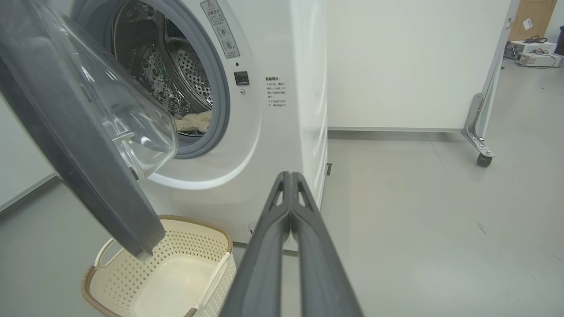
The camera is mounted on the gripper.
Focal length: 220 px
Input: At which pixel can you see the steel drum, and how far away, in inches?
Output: x=190, y=71, 26.3 inches
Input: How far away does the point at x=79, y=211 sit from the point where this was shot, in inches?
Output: ~30.8 inches
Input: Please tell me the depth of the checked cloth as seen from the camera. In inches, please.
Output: I don't see any checked cloth in this image.
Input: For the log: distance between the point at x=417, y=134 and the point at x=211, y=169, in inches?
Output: ~37.4 inches
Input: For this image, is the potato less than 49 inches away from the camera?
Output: No potato in view, so I can't say.
